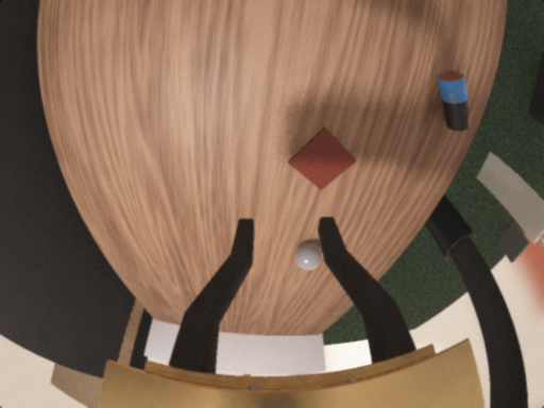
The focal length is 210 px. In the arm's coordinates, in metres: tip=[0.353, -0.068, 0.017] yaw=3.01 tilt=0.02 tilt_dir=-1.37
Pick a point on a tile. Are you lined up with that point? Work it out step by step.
Tile: at (322, 159)
Going straight down, the gripper lands at: (279, 152)
Gap right in the image ~ 0.045 m
Gap up in the image ~ -0.007 m
Image right, in the arm's axes = (cos(yaw), sin(yaw)) = (cos(3.01), sin(3.01)) = (-0.991, 0.131)
Image up, in the arm's axes = (-sin(yaw), cos(yaw)) = (-0.131, -0.991)
Move = gap right * image right + gap up * image up = 0.045 * (-0.991, 0.131) + (-0.007) * (-0.131, -0.991) = (-0.044, 0.013) m
New position = tip + move = (0.353, -0.068) + (-0.044, 0.013) = (0.309, -0.055) m
Distance to move = sqrt((-0.044)**2 + 0.013**2) = 0.046 m
Lined up (within 0.02 m)? 0.046 >= 0.02, so no
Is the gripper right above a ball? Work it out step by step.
Ball: at (308, 256)
Going straight down, the gripper lands at: (279, 152)
Gap right in the image ~ 0.041 m
Gap up in the image ~ -0.140 m
Image right, in the arm's axes = (cos(yaw), sin(yaw)) = (cos(3.01), sin(3.01)) = (-0.991, 0.131)
Image up, in the arm's axes = (-sin(yaw), cos(yaw)) = (-0.131, -0.991)
Move = gap right * image right + gap up * image up = 0.041 * (-0.991, 0.131) + (-0.140) * (-0.131, -0.991) = (-0.022, 0.144) m
New position = tip + move = (0.353, -0.068) + (-0.022, 0.144) = (0.331, 0.076) m
Distance to move = sqrt((-0.022)**2 + 0.144**2) = 0.146 m
Lined up (within 0.02 m)? 0.146 >= 0.02, so no
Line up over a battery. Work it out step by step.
Battery: at (454, 100)
Going straight down, the gripper lands at: (279, 152)
Gap right in the image ~ 0.179 m
Gap up in the image ~ 0.087 m
Image right, in the arm's axes = (cos(yaw), sin(yaw)) = (cos(3.01), sin(3.01)) = (-0.991, 0.131)
Image up, in the arm's axes = (-sin(yaw), cos(yaw)) = (-0.131, -0.991)
Move = gap right * image right + gap up * image up = 0.179 * (-0.991, 0.131) + 0.087 * (-0.131, -0.991) = (-0.189, -0.063) m
New position = tip + move = (0.353, -0.068) + (-0.189, -0.063) = (0.164, -0.131) m
Distance to move = sqrt((-0.189)**2 + (-0.063)**2) = 0.199 m
Already lined up (within 0.02 m)? 0.199 >= 0.02, so no
